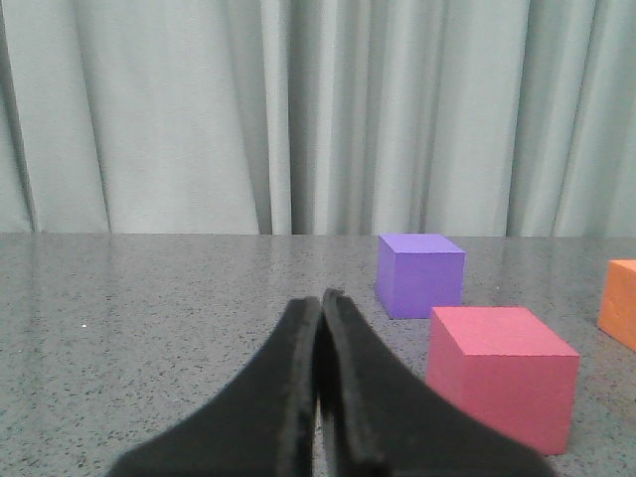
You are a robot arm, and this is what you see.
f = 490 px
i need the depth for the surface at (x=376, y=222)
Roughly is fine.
roughly 27 inches
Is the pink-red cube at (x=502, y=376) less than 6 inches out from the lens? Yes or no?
no
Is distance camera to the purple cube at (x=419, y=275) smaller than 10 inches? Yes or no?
no
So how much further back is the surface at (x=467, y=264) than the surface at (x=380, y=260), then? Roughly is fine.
roughly 4 inches
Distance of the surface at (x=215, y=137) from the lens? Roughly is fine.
roughly 25 inches
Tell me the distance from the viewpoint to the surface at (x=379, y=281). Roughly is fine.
roughly 18 inches
